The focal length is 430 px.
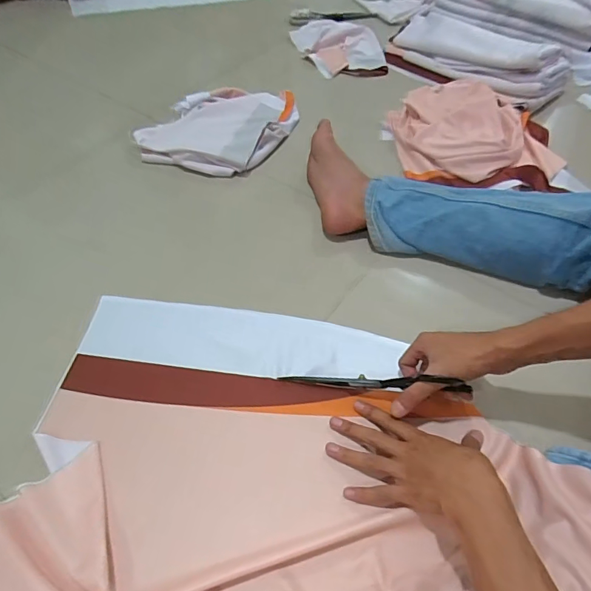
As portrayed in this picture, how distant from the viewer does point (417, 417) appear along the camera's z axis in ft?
1.691

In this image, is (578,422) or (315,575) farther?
(578,422)

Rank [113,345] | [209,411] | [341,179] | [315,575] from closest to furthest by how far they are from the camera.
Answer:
[315,575], [209,411], [113,345], [341,179]

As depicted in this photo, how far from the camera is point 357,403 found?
524 millimetres

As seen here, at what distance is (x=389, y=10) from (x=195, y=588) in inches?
57.32

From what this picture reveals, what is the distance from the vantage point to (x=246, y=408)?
52.7 centimetres

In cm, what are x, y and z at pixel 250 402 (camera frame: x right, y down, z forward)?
(-5.5, 13.2, 53.2)

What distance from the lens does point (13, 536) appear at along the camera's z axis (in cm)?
44.0

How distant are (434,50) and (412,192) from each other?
532mm

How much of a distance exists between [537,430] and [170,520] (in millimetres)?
427

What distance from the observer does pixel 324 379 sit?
1.757 feet

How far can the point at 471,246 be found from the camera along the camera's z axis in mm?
618

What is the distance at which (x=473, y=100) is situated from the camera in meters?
0.833

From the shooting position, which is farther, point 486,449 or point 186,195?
point 186,195

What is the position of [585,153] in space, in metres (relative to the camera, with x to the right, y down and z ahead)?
(0.699, -0.344, 1.042)

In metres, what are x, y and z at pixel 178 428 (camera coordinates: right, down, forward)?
(-0.140, 0.159, 0.518)

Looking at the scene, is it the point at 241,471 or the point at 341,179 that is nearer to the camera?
the point at 241,471

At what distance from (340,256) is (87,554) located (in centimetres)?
48.5

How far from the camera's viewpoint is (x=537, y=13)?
40.30 inches

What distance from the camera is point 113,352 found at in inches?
22.95

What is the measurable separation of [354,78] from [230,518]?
38.43 inches

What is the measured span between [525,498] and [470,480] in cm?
12.3

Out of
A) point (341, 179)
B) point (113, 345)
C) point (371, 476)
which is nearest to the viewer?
point (371, 476)
